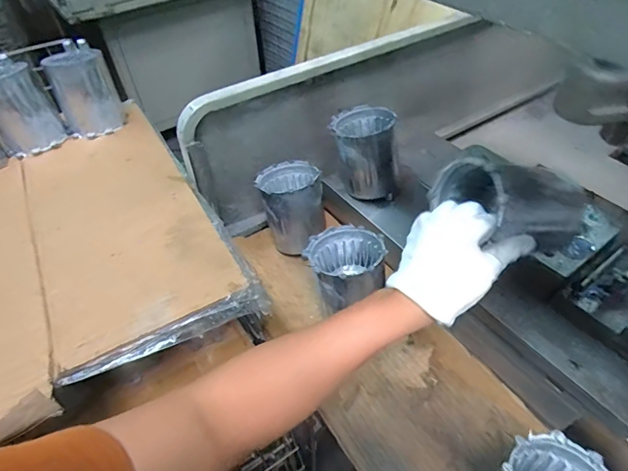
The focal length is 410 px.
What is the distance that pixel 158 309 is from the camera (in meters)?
0.44

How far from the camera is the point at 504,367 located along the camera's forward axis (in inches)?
19.70

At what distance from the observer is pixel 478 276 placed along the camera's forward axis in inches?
13.67

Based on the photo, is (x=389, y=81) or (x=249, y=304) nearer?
(x=249, y=304)

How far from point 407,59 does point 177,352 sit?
60.7cm

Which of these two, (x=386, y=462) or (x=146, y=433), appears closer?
(x=146, y=433)

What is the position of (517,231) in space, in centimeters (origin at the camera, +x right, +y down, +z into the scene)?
(17.9, -0.3, 36.2)

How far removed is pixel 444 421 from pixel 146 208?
0.46 meters

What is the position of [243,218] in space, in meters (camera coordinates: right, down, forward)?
(-0.126, -0.030, 0.731)

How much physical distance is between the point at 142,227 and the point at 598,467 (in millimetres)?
542

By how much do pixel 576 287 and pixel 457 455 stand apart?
223 millimetres

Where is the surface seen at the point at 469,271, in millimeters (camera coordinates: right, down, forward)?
(133, 31, 350)

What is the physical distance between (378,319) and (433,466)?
199 millimetres

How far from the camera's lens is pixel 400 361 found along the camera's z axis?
1.706 feet

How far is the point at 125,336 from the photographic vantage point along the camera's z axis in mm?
419

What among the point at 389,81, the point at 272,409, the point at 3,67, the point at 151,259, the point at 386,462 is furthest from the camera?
the point at 389,81

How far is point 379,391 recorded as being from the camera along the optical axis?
0.50 meters

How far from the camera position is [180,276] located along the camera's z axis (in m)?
0.47

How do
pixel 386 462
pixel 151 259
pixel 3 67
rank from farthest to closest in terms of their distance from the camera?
pixel 3 67
pixel 151 259
pixel 386 462

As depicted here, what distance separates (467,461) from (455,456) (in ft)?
0.04

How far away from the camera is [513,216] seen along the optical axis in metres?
0.36

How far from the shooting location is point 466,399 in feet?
1.59
